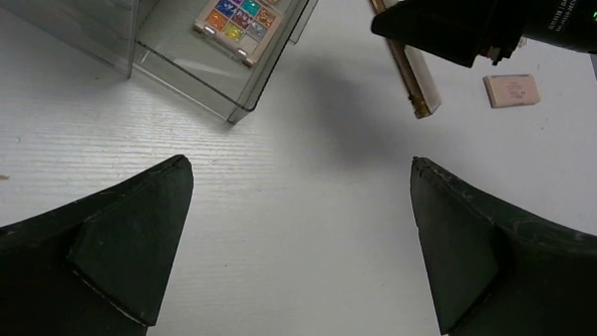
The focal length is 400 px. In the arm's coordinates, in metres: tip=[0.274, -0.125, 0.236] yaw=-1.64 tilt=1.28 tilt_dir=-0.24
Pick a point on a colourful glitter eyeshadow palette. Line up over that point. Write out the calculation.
Colourful glitter eyeshadow palette: at (235, 19)
Going straight down, the gripper lands at: (183, 220)
Error right in the image ≈ 0.025 m
Error up in the image ≈ 0.198 m
Image right, in the arm's axes = (cos(yaw), sin(yaw)) = (cos(-1.64), sin(-1.64)) = (-0.069, -0.998)
Image up, in the arm's axes = (-sin(yaw), cos(yaw)) = (0.998, -0.069)
Move = error right · image right + error up · image up = 0.025 · (-0.069, -0.998) + 0.198 · (0.998, -0.069) = (0.196, -0.039) m
Target = tip + move = (0.274, -0.125) + (0.196, -0.039) = (0.470, -0.164) m
Distance to move = √(0.196² + (-0.039)²) = 0.200 m
Already lined up (within 0.02 m)? 0.200 ≥ 0.02, so no
